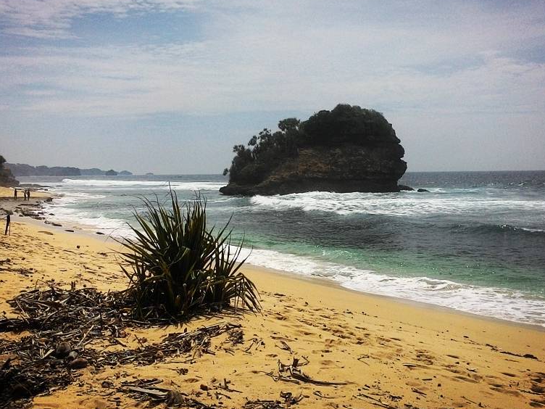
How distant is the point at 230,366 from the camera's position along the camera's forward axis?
391 cm

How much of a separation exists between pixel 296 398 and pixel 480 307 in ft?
20.3

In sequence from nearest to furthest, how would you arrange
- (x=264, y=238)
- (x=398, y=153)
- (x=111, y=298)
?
(x=111, y=298), (x=264, y=238), (x=398, y=153)

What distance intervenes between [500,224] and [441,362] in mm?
16988

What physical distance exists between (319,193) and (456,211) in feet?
78.1

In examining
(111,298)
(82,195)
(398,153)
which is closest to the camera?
(111,298)

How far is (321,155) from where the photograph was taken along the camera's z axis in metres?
54.9

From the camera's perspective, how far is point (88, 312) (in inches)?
195

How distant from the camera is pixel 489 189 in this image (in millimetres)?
54287

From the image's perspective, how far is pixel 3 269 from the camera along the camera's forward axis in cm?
689

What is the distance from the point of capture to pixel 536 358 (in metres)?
5.55

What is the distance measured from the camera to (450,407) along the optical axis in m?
3.45

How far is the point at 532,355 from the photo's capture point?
5628 mm

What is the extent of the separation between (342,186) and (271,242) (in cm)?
3733

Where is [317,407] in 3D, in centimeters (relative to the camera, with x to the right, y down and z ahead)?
(34, 152, 323)

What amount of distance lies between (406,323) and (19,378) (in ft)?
17.8

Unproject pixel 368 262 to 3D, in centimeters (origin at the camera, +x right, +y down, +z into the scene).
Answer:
(280, 170, 1244)

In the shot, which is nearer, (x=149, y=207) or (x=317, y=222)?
(x=149, y=207)

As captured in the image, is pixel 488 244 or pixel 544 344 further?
pixel 488 244

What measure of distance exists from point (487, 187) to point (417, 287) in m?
59.3

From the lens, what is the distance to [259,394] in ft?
11.1

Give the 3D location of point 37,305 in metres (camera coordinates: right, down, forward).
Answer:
(-2.66, 1.14, 4.86)
